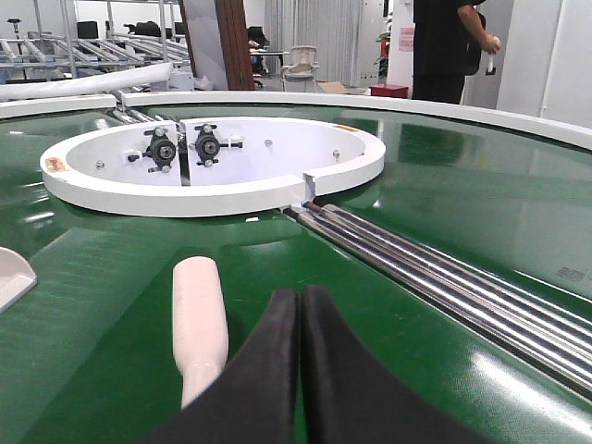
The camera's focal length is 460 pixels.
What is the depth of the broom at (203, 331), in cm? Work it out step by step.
Actual size ≈ 4.0 cm
Edge pixels: (172, 333), (227, 330)
Size in pixels = √((227 − 172)² + (333 − 330)²) = 55 px
Distance from the camera = focal length × actual size / size in pixels = 460 × 4.0 / 55 = 33.5 cm
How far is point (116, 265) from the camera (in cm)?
51.7
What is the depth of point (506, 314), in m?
0.434
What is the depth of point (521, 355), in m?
0.377
